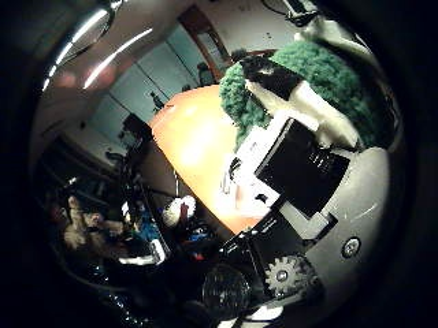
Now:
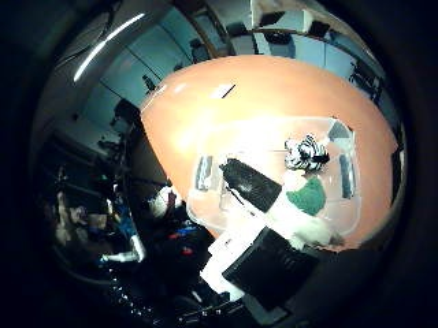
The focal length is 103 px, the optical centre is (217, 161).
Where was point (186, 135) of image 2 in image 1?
[205, 155]
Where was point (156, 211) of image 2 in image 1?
[169, 220]
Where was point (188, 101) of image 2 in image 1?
[202, 125]
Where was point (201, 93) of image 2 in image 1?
[214, 119]
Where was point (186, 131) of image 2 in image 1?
[204, 151]
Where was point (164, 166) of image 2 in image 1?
[186, 178]
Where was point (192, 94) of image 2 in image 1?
[205, 119]
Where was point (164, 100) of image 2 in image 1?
[178, 121]
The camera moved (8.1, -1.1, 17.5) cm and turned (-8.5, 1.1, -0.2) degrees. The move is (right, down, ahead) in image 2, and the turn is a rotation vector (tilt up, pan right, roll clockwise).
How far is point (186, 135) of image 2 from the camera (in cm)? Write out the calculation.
In image 1: (205, 155)
Lens distortion: small
Corrected for the turn = (205, 155) rotated by (8.5, -1.1, 0.2) degrees = (203, 139)
Disparity in x = 203 - 186 = 17 px
Pixels from centre = 203 - 217 = -14 px
Depth = (focal length * move right - pixels from centre * move ahead) / disparity = (103 * 8.1 - (-14) * 17.5) / 17 = (834.3 - (-245)) / 17 = 1079.3 / 17 = 63.5 cm
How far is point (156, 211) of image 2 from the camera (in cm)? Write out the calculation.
In image 1: (169, 220)
Lens distortion: too large to triangulate
Depth by eye: about 103.8 cm
